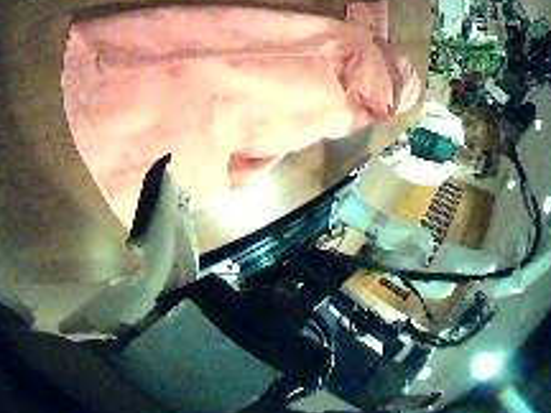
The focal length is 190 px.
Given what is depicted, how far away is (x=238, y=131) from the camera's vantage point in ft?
0.674

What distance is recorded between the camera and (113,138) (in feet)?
0.437

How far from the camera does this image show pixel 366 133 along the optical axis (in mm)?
419

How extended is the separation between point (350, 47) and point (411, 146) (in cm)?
122.2

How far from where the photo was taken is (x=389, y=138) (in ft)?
1.764

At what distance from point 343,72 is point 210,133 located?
200 millimetres

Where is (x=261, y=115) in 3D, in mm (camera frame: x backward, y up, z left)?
(-203, 100, 16)

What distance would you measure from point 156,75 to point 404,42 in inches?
23.54

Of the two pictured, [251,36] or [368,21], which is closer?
[251,36]

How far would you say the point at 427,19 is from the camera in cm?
36.1

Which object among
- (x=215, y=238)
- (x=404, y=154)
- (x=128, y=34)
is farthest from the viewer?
(x=404, y=154)

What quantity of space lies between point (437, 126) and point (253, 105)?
1351mm

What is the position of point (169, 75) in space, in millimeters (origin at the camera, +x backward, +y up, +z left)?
(-123, 102, 93)

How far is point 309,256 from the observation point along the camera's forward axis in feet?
2.267

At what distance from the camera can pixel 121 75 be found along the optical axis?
102 millimetres

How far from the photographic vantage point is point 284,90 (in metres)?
0.186

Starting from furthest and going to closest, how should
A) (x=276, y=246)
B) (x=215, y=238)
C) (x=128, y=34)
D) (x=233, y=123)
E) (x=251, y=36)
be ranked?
(x=276, y=246) → (x=215, y=238) → (x=233, y=123) → (x=251, y=36) → (x=128, y=34)

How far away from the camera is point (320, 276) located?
58.4 centimetres

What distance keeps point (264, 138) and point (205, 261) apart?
13.38 inches

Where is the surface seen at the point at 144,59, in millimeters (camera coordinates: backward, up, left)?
(-103, 105, 111)

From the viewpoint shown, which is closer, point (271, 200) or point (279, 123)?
point (279, 123)

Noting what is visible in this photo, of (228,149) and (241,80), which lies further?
(228,149)

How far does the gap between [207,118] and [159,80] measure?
0.061 metres
